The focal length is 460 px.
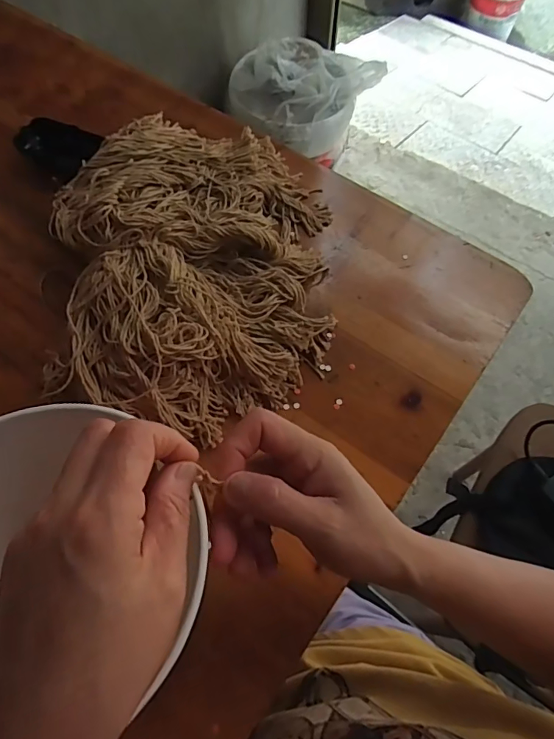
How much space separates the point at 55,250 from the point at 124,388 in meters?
0.205

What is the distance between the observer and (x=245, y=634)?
32.4 centimetres

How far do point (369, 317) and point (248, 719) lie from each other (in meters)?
0.326

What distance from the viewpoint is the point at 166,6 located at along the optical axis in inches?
34.02

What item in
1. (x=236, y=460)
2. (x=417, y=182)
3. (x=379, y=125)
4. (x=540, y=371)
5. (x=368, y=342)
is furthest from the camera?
(x=379, y=125)

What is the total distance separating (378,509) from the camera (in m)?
0.251

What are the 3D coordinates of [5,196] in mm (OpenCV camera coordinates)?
(-292, -187, 489)

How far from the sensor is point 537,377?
1162 millimetres

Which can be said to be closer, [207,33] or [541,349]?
[207,33]

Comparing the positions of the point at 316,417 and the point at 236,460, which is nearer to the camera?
the point at 236,460

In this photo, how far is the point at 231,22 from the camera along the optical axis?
103.2 centimetres

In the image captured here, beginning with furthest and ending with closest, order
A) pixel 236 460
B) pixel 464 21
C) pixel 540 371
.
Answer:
pixel 464 21
pixel 540 371
pixel 236 460

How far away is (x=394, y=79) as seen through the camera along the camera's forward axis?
1804mm

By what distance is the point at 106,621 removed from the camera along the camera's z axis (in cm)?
15.9

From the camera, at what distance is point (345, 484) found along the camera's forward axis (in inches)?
9.56

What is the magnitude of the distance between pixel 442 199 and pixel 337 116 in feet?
1.653

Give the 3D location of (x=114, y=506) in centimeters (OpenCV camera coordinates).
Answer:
(-6.1, 5.1, 17.1)

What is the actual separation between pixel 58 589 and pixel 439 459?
1032mm

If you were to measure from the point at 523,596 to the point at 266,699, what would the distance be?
18.0 cm

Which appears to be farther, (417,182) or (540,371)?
(417,182)

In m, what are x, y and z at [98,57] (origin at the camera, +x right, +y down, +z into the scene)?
(-0.228, -0.398, 0.578)

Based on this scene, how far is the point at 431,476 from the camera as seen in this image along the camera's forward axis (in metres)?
1.060

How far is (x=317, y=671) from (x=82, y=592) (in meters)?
0.311
